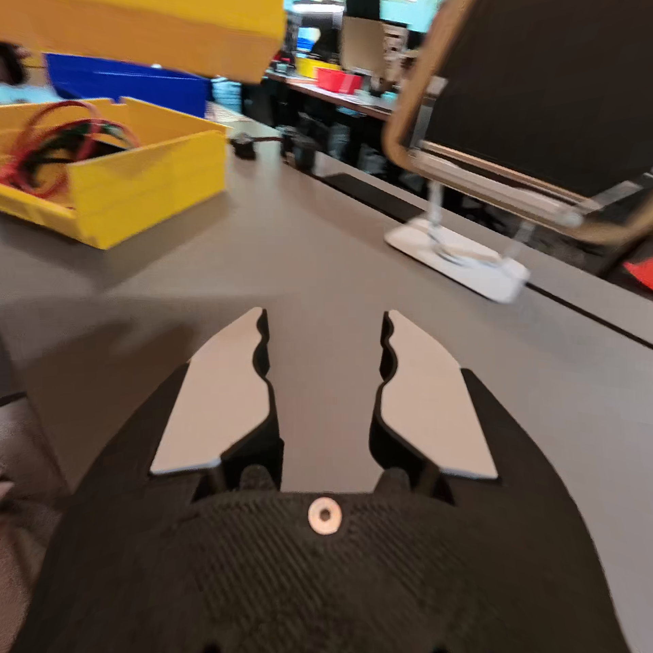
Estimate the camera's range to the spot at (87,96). roughly 27.2 inches
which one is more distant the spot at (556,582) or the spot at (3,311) the spot at (3,311)
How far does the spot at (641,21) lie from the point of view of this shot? roughly 10.4 inches
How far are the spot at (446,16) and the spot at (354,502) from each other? roughly 21.3 inches
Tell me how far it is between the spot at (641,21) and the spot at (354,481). roughly 19.8 inches
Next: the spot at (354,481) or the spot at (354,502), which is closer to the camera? the spot at (354,502)
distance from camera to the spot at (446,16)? roughly 13.7 inches
